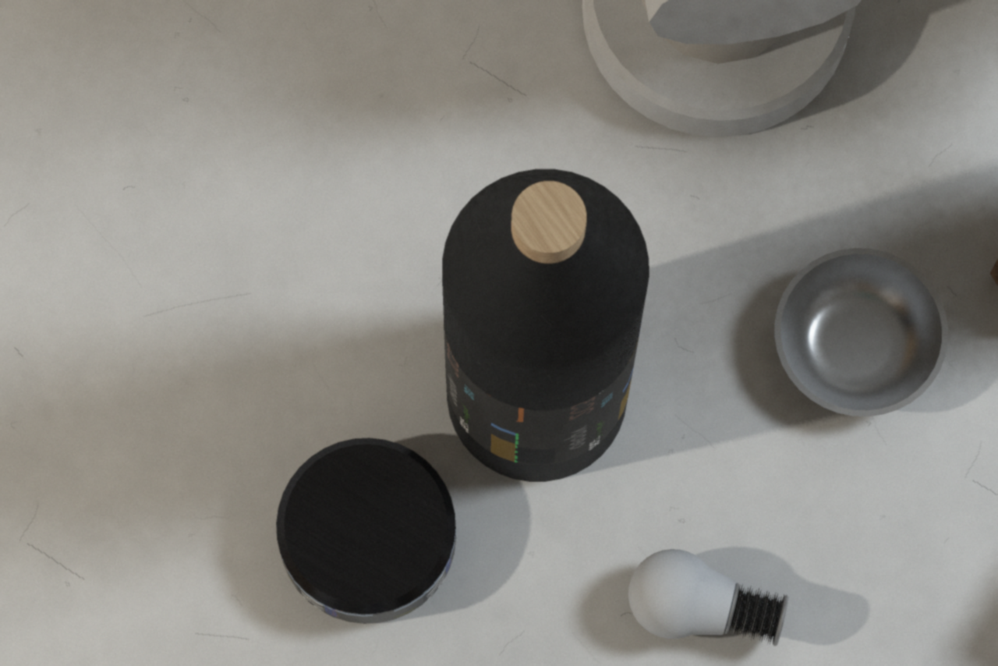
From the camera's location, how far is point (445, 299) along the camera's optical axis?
1.500m

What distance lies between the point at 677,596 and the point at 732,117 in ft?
0.787

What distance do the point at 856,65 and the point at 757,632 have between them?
29.6 centimetres

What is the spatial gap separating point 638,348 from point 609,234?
0.876 feet

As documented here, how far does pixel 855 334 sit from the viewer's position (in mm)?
1726

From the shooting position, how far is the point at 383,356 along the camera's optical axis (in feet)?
5.663

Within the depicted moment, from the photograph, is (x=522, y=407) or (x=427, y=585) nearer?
(x=522, y=407)

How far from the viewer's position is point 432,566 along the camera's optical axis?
1665 millimetres

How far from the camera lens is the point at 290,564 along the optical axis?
5.468 feet

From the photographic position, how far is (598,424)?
5.346 feet

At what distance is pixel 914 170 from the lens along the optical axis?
5.743 ft

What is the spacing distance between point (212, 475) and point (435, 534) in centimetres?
11.9

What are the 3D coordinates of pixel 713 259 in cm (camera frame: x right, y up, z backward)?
(10.5, 3.6, -173.9)

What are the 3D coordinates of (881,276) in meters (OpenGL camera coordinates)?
(0.186, 0.028, -1.723)

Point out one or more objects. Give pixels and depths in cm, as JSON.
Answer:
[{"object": "bottle", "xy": [542, 321], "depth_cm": 146.4}, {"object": "can", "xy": [366, 530], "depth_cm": 166.9}]

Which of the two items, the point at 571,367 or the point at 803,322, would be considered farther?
the point at 803,322

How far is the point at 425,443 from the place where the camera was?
1715 mm
